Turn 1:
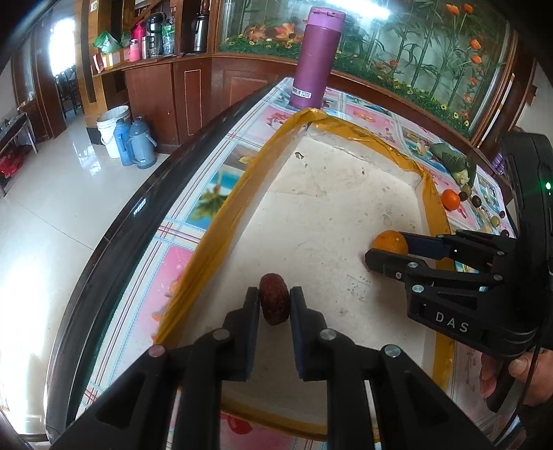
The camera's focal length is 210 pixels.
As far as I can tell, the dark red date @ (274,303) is 11 cm from the camera.
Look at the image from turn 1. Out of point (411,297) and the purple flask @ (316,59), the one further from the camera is the purple flask @ (316,59).
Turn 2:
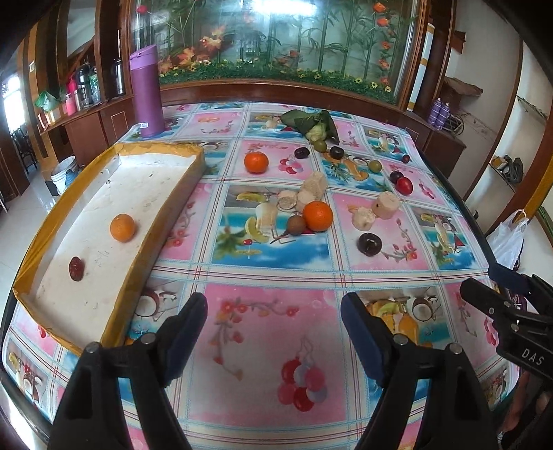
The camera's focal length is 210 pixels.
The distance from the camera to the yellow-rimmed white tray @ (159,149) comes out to 28 cm.
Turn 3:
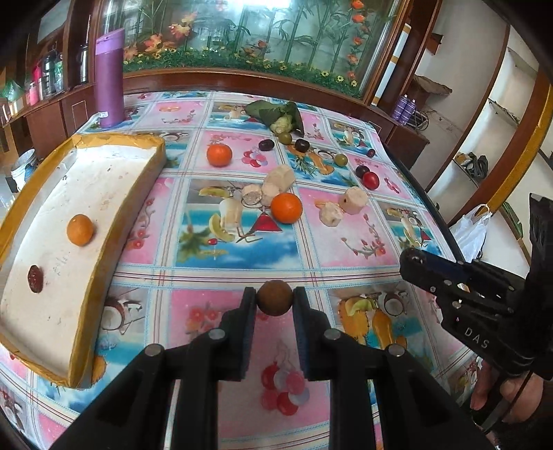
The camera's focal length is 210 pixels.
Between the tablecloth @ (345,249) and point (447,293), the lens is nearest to point (447,293).
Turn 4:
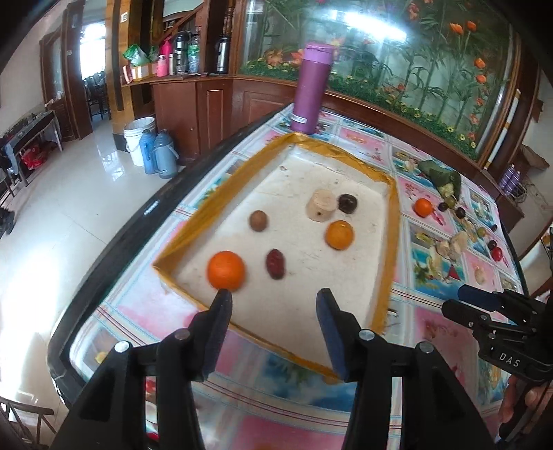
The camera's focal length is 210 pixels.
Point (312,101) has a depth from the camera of 38 cm.
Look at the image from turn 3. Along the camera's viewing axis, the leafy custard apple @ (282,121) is 36 cm out.
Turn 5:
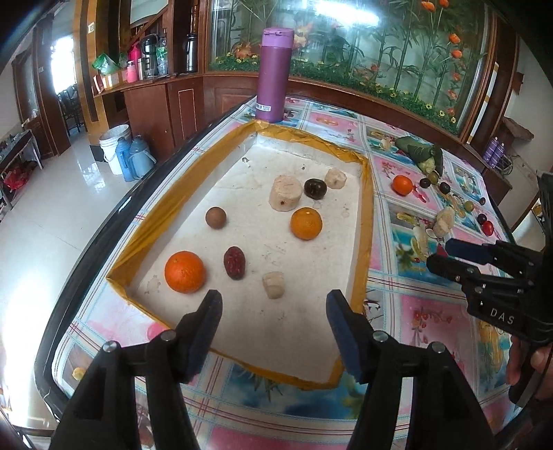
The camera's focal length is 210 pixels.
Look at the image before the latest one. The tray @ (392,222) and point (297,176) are 15 cm apart.
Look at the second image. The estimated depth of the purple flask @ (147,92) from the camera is 31 cm.
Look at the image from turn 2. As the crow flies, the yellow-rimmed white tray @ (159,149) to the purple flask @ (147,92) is 19 cm.
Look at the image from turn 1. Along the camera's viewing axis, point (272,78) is 97 cm out.
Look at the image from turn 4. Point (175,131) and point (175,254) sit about 155 cm from each other.
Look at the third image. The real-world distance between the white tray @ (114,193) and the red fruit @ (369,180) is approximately 39 cm.
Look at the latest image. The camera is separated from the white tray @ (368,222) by 20 cm.
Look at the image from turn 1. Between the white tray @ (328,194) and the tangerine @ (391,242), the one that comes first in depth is the tangerine.
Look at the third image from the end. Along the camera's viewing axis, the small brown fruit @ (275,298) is 11 cm out.
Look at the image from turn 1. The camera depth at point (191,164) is 20 cm.
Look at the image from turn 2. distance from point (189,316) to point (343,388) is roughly 14 cm
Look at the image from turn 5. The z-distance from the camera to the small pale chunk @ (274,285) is 18 cm.
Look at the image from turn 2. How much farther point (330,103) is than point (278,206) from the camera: 79 cm.
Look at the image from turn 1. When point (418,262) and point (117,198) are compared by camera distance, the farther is point (117,198).
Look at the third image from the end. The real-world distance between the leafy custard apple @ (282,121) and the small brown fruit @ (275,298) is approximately 36 cm.
